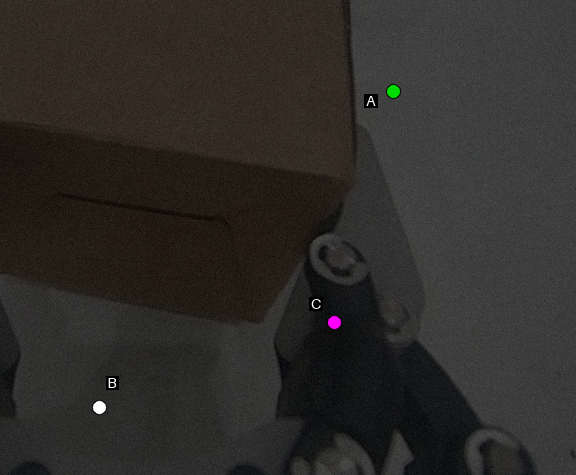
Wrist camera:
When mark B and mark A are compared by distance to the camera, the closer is mark B.
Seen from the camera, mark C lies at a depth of 89 mm.
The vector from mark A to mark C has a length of 157 mm.
